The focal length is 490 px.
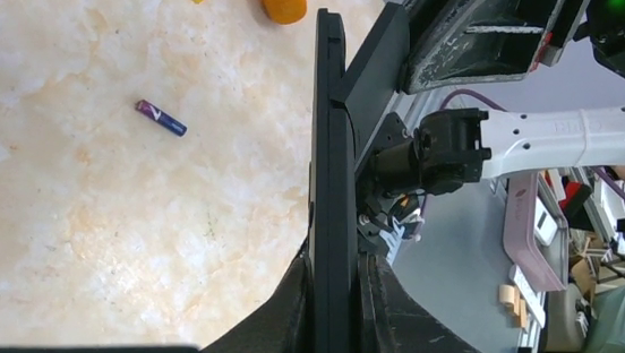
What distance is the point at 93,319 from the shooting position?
351 millimetres

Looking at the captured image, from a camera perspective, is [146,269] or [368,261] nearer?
[368,261]

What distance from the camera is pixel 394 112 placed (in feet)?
2.277

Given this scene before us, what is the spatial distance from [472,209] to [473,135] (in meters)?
0.327

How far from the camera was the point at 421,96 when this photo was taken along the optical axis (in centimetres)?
76.4

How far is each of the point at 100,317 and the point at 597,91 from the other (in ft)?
2.448

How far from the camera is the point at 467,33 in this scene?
200 mm

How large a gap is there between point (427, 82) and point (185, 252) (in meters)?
0.286

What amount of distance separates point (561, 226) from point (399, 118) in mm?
570

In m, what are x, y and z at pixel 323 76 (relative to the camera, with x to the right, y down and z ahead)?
(0.004, -0.032, 0.161)

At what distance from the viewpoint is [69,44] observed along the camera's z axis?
0.384 m

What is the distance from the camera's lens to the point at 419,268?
669mm

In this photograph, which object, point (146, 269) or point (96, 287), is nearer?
point (96, 287)

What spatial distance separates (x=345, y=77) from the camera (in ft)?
0.524

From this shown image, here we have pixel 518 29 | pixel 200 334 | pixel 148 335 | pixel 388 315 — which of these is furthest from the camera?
pixel 200 334

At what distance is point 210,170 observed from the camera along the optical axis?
1.485ft

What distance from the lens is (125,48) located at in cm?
41.7

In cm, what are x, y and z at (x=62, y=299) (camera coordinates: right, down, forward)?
(-17.1, 8.4, 34.0)

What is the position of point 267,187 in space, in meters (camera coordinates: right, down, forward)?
(-0.045, 0.011, 0.500)

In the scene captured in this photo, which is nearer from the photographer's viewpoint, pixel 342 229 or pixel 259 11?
pixel 342 229

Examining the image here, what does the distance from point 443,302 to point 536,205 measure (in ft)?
1.065

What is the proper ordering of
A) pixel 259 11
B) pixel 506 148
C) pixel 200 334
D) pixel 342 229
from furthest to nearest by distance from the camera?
pixel 259 11 → pixel 506 148 → pixel 200 334 → pixel 342 229

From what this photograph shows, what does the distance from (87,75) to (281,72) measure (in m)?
0.214
